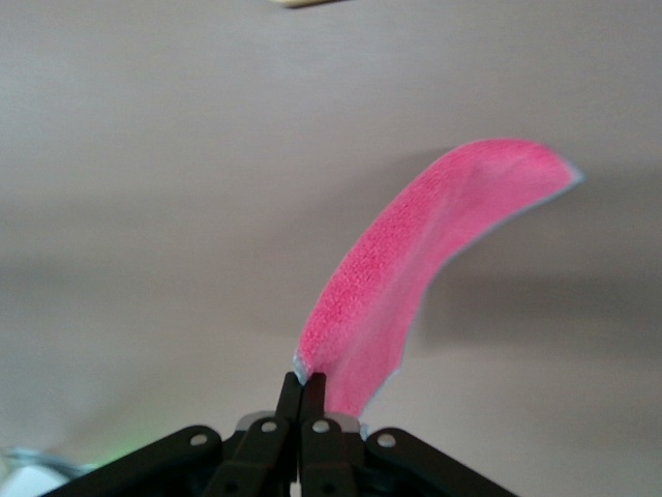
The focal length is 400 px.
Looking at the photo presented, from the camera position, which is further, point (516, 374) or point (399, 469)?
point (516, 374)

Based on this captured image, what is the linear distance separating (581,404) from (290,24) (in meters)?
0.437

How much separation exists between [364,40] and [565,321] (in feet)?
0.980

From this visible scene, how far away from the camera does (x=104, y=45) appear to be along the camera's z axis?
389mm

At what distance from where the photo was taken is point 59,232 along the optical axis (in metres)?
0.496

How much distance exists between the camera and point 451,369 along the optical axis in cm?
40.6

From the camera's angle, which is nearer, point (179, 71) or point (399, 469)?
point (399, 469)

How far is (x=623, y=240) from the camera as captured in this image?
12.64 inches

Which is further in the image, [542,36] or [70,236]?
[70,236]

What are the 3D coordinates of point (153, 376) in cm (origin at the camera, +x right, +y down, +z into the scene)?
(-24.4, 17.1, 53.9)

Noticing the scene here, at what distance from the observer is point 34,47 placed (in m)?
0.412

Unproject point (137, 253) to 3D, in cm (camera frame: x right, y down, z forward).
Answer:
(-23.2, 0.4, 47.1)

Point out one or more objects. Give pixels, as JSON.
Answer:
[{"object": "cloth", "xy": [414, 269]}]

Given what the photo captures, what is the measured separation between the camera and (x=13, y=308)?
0.575m

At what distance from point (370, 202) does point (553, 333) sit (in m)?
0.206

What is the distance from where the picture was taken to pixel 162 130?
0.404m

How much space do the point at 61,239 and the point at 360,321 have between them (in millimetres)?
480

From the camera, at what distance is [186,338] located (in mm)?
496
